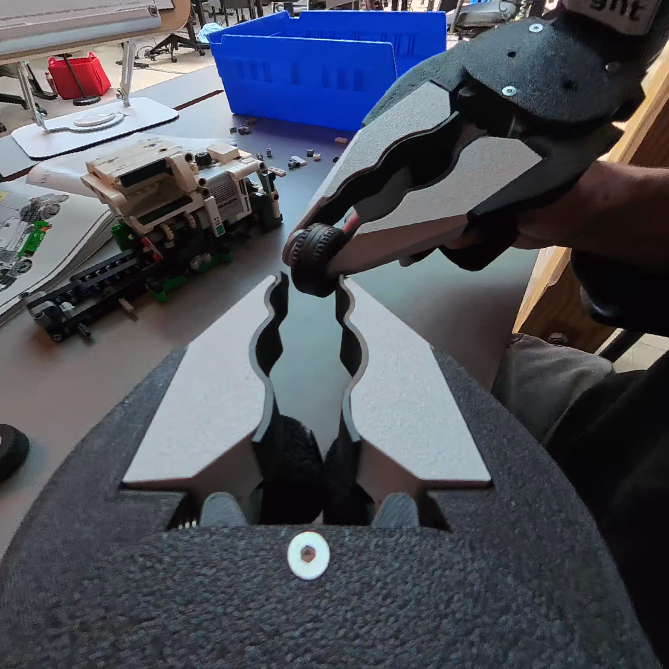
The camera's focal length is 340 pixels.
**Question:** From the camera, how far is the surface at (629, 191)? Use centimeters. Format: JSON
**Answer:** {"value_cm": 20}

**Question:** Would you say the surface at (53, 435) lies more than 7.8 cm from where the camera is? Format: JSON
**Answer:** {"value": true}

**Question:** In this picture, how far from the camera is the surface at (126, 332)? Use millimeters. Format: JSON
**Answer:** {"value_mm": 240}

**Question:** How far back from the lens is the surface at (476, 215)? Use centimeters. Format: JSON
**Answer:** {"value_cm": 14}

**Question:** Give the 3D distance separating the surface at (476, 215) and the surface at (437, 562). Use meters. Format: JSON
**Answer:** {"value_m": 0.12}

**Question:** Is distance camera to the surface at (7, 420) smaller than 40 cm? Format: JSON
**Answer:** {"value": true}

